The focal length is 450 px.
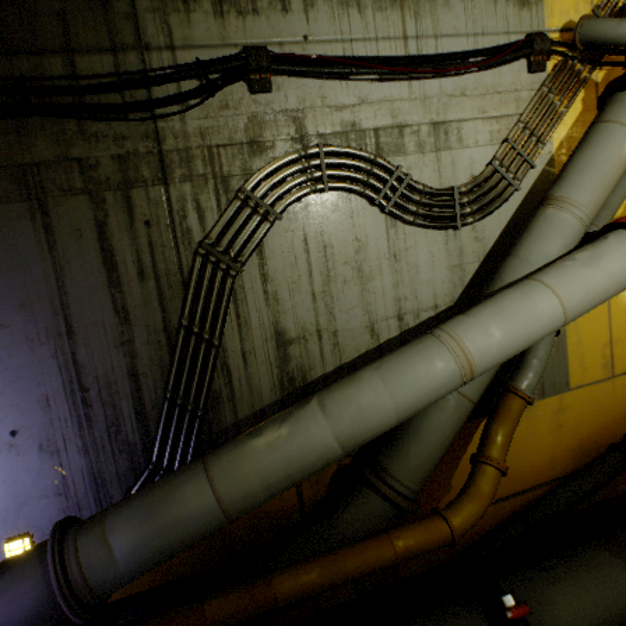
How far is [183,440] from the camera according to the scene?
4.10 m

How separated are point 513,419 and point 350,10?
4.11 meters

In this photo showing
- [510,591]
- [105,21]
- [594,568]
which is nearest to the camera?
[105,21]

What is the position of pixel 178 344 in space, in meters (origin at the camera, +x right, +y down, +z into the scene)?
(-1.19, 0.26, 3.93)

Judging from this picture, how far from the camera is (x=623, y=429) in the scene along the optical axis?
5.87 meters

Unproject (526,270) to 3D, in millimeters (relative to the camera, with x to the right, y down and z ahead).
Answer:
(1963, -410, 4184)

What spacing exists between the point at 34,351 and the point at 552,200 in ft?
15.9

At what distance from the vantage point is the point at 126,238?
12.2ft

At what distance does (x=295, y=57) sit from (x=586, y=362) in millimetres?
4748

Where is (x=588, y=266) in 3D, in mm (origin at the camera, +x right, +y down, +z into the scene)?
(2300, -406, 3795)

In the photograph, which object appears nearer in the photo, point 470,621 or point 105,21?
point 105,21

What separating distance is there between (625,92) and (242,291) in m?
4.21

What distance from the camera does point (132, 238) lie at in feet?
12.2

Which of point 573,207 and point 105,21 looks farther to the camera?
point 573,207

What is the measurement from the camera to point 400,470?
4.12 meters

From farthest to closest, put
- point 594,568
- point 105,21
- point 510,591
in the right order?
1. point 594,568
2. point 510,591
3. point 105,21

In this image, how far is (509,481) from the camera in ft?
17.8

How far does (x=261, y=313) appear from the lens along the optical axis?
4195 mm

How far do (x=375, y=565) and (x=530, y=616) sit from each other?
1669mm

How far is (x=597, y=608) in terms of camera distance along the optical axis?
14.3 ft

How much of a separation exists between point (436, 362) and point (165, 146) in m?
2.84

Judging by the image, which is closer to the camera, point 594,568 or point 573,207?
point 573,207

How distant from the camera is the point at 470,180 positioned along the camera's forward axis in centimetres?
456
